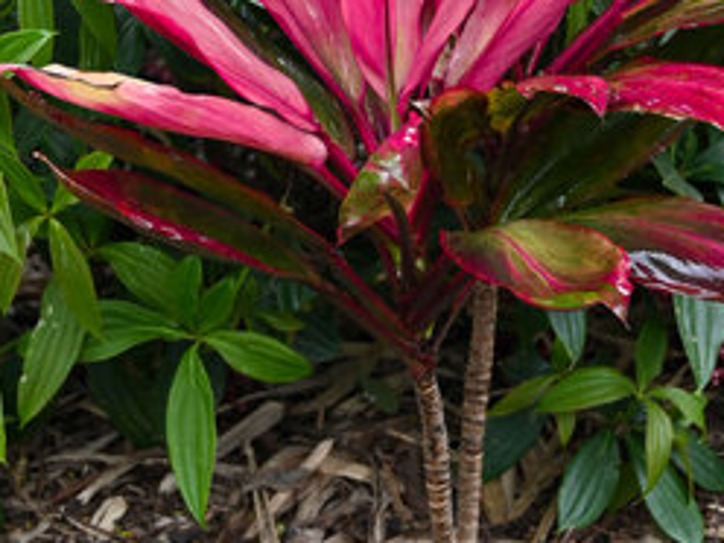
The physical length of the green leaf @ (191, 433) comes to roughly 0.11 m.
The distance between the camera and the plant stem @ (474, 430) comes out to 1.58 m.
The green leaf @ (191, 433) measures 0.03 m across.
